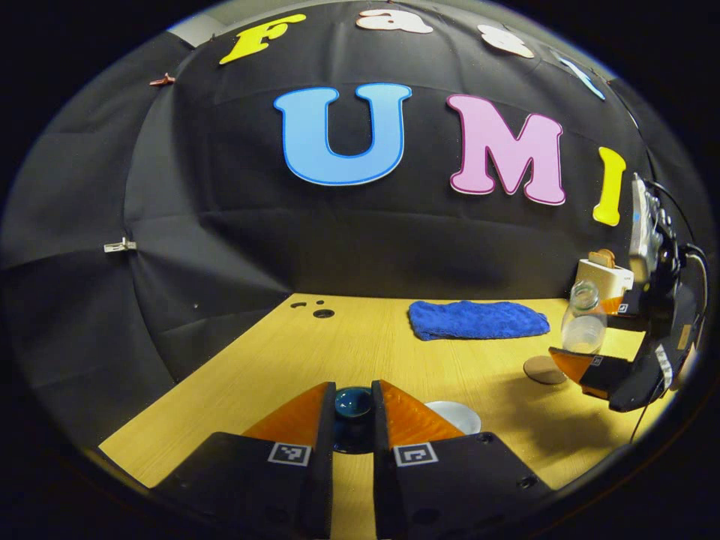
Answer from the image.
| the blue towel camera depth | 48.2cm |
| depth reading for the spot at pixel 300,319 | 56.1cm |
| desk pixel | 317,352 |
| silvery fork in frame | no |
